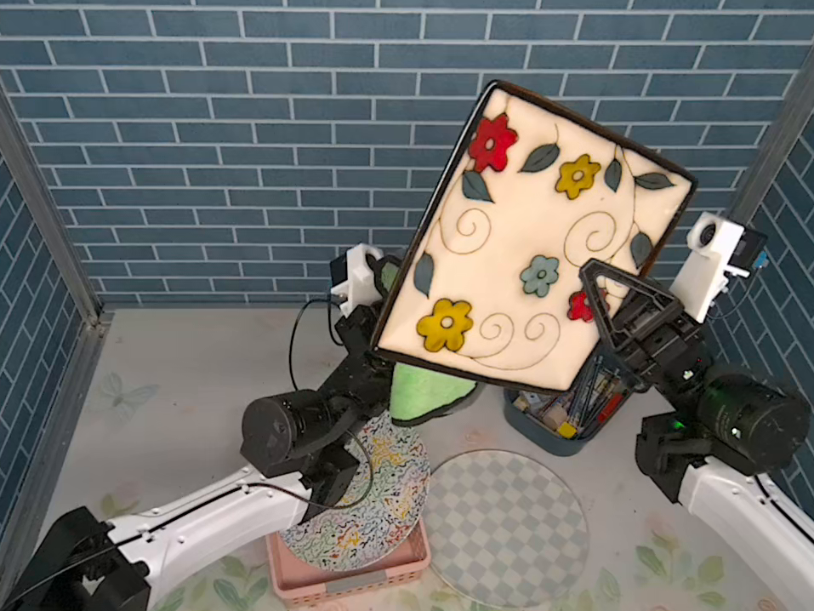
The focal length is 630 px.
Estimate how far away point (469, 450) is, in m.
1.03
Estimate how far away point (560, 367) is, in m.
0.55
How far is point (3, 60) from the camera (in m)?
0.90
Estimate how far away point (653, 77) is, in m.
0.92
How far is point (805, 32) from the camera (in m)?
0.88
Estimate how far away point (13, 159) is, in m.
0.99
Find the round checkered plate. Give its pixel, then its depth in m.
(506, 529), 0.937 m
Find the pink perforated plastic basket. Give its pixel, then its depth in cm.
(296, 581), 87.0 cm
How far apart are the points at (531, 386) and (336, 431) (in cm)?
17.6
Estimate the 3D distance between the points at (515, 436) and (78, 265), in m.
0.85
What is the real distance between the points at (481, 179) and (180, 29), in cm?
63.8
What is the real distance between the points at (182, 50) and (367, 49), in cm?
26.2
